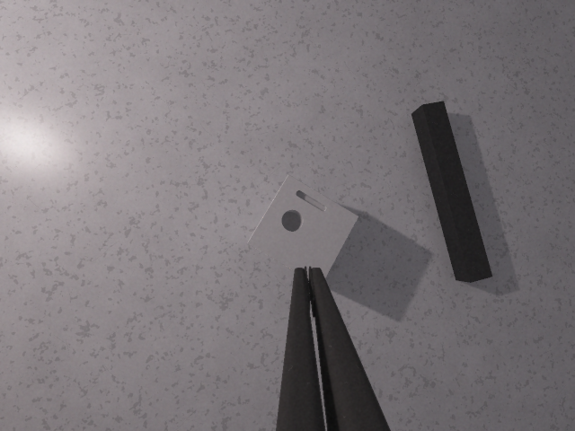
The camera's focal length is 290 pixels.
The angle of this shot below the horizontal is 81 degrees.
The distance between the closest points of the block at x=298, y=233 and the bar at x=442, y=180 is 10.7 centimetres.
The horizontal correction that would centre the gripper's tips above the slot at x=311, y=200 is 5.7 centimetres.
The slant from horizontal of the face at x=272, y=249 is 0 degrees.
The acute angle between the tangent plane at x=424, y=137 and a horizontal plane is 90 degrees.
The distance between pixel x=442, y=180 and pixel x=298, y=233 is 16.6 centimetres.
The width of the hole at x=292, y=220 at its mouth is 1.8 centimetres.
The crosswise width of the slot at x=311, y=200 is 0.6 centimetres.
